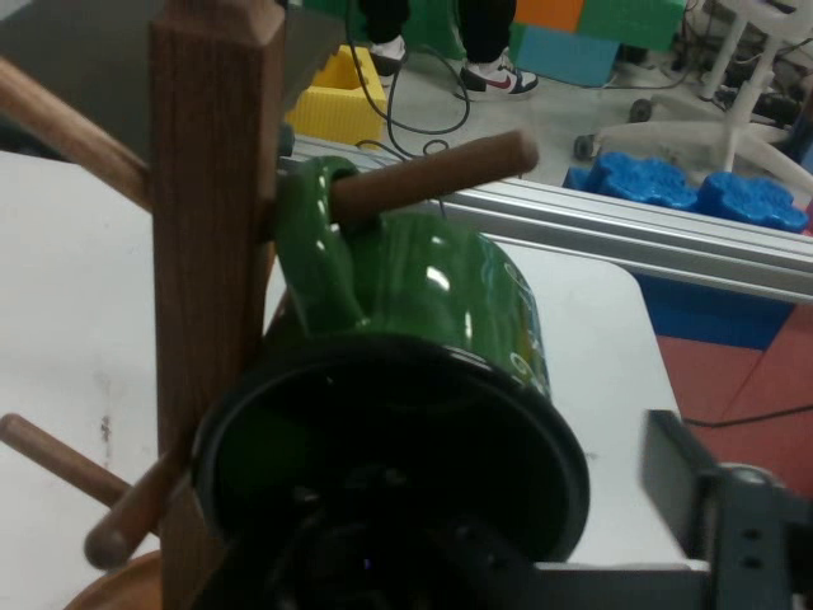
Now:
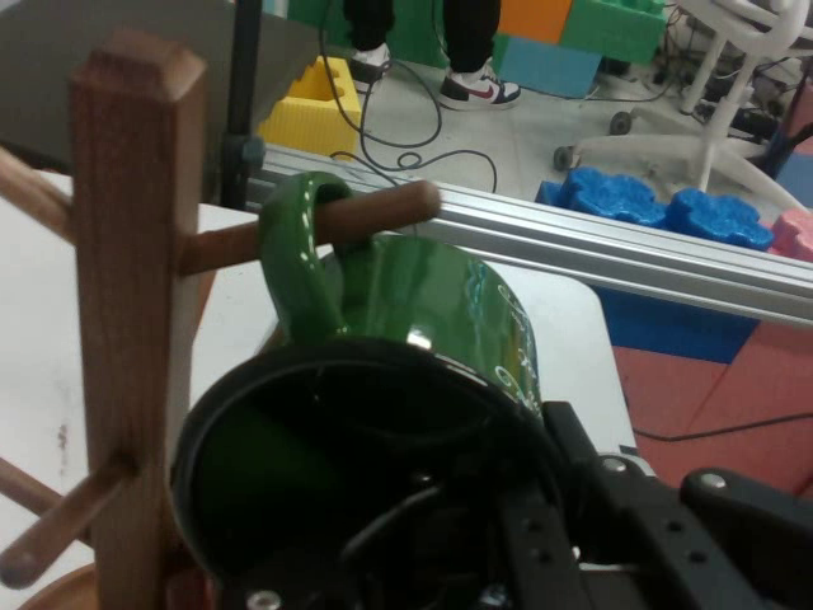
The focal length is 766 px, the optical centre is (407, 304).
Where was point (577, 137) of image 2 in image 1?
[597, 126]
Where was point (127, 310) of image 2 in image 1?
[204, 278]
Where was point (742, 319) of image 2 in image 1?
[779, 304]
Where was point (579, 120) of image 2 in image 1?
[598, 108]
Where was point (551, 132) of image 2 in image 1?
[571, 121]
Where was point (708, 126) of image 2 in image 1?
[730, 112]
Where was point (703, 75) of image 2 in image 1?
[722, 61]
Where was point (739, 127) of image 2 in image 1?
[761, 113]
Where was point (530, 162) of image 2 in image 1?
[550, 151]
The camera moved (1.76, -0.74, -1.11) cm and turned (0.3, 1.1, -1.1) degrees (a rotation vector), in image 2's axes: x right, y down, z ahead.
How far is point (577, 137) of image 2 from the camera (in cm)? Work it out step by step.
In image 1: (597, 126)
Lens distortion: small
Corrected for the turn = (597, 126) rotated by (-0.3, -1.1, 1.1) degrees = (585, 135)
Parallax in x = 585 - 577 = 8 px, too small to triangulate
Depth ~ 242.0 cm
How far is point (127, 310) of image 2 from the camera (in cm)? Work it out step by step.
In image 1: (204, 278)
Lens distortion: small
Corrected for the turn = (204, 278) rotated by (-0.3, -1.1, 1.1) degrees = (189, 278)
Parallax in x = 189 - 127 = 62 px
Pixels from centre = 189 - 407 = -218 px
Depth = (focal length * move right - pixels from centre * move ahead) / parallax = (766 * 1.76 - (-218) * (-1.11)) / 62 = (1348.16 - 241.98) / 62 = 1106.18 / 62 = 17.8 cm
